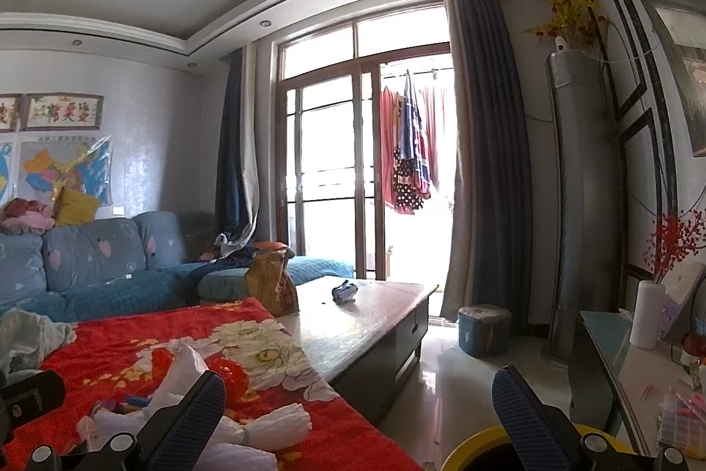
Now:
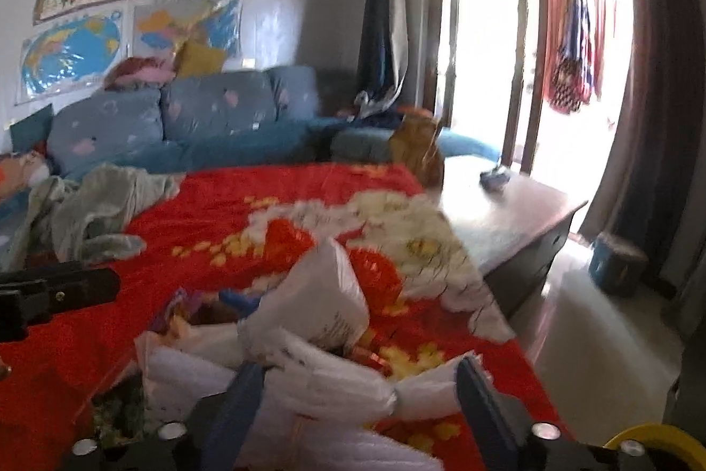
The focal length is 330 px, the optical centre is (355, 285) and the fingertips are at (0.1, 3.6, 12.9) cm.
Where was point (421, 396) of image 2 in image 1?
[260, 428]
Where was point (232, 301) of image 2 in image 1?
[136, 402]
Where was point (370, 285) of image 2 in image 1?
[225, 381]
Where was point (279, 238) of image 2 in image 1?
[162, 364]
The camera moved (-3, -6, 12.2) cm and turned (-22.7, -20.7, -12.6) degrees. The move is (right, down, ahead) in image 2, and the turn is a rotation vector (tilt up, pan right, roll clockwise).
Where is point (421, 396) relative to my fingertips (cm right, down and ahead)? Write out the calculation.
Match in image 1: (260, 428)
Lens distortion: too large to triangulate
Depth: about 17.6 cm
Right of the camera: about 3.7 cm
Down from the camera: about 6.2 cm
Offset = (right, down, depth) - fingertips = (3.7, 6.2, 17.6) - (0.1, 3.6, 12.9) = (3.6, 2.6, 4.7) cm
Between the fingers? no
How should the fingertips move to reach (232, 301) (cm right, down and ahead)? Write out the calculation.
Match in image 1: (136, 402)
Lens distortion: too large to triangulate
Depth: about 25.5 cm
Right of the camera: about -10.0 cm
Down from the camera: about 1.3 cm
Offset = (right, down, depth) - fingertips = (-10.0, 1.3, 25.5) - (0.1, 3.6, 12.9) = (-10.1, -2.3, 12.6) cm
Between the fingers? no
